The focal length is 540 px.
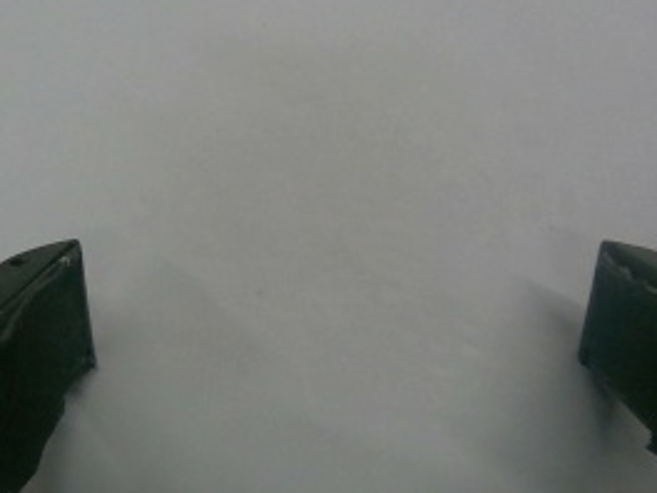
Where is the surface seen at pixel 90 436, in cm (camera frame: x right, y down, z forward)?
(-4.4, 3.5, 9.8)

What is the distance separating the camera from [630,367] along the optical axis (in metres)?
0.081

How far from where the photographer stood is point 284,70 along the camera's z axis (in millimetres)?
131

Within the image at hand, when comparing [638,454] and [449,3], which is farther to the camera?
[449,3]

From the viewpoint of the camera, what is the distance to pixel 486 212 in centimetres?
12.2

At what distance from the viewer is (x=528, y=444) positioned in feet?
0.347

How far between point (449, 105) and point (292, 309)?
0.062 m

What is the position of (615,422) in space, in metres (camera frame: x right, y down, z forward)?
(0.055, 0.034, 0.110)

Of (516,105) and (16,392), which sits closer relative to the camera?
(16,392)

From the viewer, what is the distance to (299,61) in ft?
0.434

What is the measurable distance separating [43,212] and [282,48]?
0.226ft

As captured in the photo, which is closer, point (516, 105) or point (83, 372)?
point (83, 372)

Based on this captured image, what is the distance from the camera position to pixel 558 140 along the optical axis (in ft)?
0.420

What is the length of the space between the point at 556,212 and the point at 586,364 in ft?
0.111

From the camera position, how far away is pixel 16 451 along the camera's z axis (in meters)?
0.066

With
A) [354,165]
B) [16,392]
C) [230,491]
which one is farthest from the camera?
[354,165]

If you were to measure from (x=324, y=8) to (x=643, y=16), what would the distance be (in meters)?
0.082

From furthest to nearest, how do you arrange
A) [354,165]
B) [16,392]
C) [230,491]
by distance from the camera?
[354,165] → [230,491] → [16,392]

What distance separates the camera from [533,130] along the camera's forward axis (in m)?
0.129

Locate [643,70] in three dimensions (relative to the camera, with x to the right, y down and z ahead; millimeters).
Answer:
(76, -42, 134)

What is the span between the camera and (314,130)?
0.416 feet

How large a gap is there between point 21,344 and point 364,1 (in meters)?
0.115

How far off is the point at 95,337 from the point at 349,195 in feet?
0.201
